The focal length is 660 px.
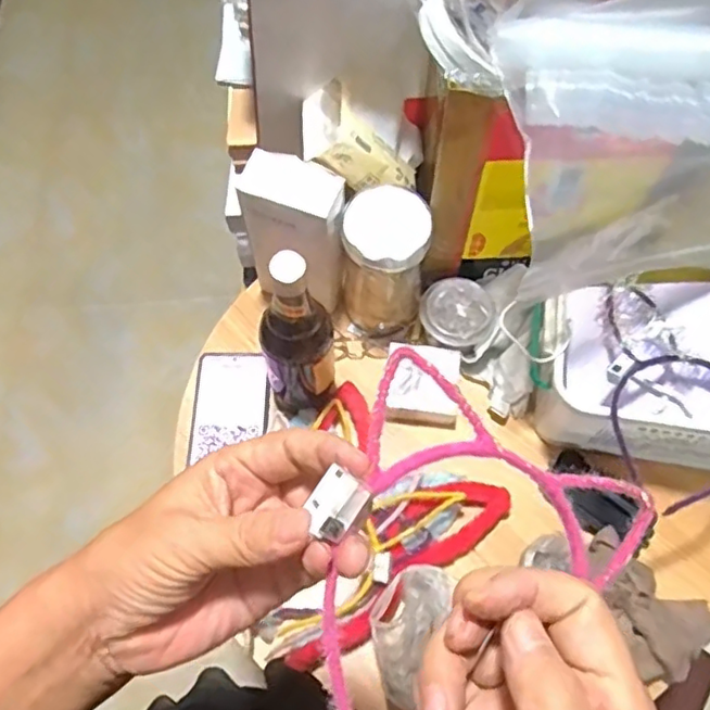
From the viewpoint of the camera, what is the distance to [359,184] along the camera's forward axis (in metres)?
0.634

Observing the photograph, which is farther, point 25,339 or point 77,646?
point 25,339

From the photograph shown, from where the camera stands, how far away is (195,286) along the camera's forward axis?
5.149 ft

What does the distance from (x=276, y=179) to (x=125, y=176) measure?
1.368m

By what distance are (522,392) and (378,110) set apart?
1.057 feet

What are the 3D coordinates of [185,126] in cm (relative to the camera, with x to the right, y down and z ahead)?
(-46.9, -63.1, 182.7)

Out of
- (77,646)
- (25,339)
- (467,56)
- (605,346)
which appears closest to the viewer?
(77,646)

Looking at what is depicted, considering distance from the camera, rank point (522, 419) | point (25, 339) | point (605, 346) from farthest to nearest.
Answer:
1. point (25, 339)
2. point (522, 419)
3. point (605, 346)

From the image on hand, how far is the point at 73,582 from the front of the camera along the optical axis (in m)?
0.270

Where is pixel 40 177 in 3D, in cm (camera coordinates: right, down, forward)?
(-85.2, -48.1, 179.4)

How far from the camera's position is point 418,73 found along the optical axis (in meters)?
0.653

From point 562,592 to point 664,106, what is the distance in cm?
39.4

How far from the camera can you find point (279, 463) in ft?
0.925

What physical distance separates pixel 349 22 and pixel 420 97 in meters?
0.112

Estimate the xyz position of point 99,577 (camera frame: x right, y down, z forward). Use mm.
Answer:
(-102, 89, 265)

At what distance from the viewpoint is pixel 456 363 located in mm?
701

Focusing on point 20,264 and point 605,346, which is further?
point 20,264

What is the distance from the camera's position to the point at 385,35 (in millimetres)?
602

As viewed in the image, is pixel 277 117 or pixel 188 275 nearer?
pixel 277 117

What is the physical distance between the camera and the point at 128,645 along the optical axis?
27.0 cm

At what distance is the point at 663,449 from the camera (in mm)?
640

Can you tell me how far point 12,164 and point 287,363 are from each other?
1564 millimetres

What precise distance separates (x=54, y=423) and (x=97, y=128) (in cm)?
89.1
